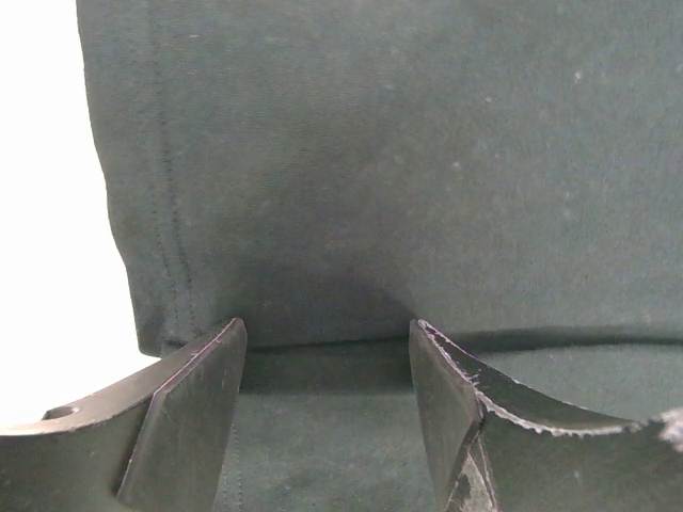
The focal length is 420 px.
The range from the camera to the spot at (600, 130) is 14 centimeters.
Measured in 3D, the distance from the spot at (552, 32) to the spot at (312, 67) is 7 centimeters.
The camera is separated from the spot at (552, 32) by 13 centimeters.
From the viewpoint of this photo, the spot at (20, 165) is 13 centimeters away.
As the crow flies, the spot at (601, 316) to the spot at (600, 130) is 7 centimeters.
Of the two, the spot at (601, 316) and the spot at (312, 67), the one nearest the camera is the spot at (312, 67).
